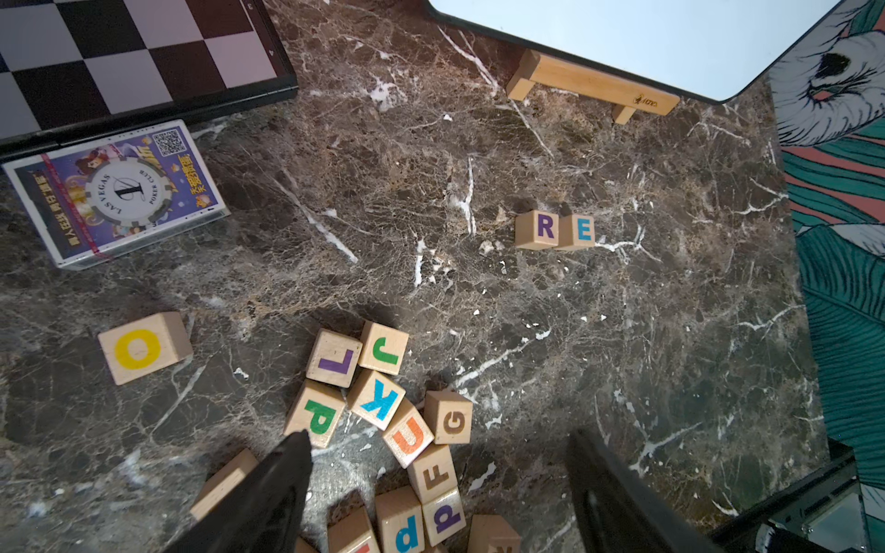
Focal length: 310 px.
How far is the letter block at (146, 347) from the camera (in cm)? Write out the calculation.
Actual size ~ 2.9 cm
Edge pixels: (136, 320), (155, 370)
Apparent size = sqrt((155 - 136)**2 + (370 - 320)**2) = 53 px
Depth = focal length * actual size / apparent size = 310 * 2.9 / 53 = 17.0 cm
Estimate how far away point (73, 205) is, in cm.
17.8
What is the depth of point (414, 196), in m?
0.277
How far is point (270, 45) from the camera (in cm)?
21.8
